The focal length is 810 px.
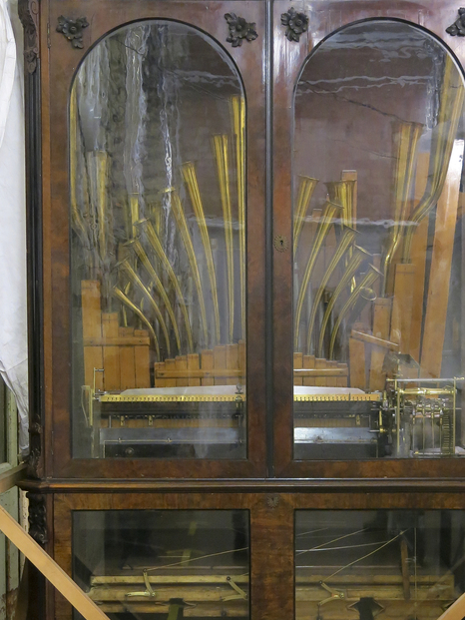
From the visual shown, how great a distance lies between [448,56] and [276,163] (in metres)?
0.59

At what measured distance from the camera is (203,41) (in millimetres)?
2438

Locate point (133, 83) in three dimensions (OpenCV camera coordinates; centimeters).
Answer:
(-29, -67, 249)

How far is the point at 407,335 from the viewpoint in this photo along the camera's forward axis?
241 centimetres

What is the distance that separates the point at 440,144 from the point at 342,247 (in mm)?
418

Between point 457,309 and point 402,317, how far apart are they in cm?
16

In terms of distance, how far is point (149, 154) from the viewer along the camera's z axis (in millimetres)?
2487

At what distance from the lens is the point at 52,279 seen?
2.41m

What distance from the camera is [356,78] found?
8.02 feet

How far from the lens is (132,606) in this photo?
2389mm

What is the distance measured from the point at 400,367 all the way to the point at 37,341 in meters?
1.08

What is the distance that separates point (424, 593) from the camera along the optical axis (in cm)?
234

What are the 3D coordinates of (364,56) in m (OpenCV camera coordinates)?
(0.39, -0.75, 2.43)

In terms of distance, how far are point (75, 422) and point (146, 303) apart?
415mm

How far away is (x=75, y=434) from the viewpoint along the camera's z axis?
2.39 metres

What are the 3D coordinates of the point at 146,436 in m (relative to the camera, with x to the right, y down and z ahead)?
(-0.26, 0.38, 2.40)

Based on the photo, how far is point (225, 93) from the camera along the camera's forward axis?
244 centimetres

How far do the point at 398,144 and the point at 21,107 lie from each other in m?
1.14
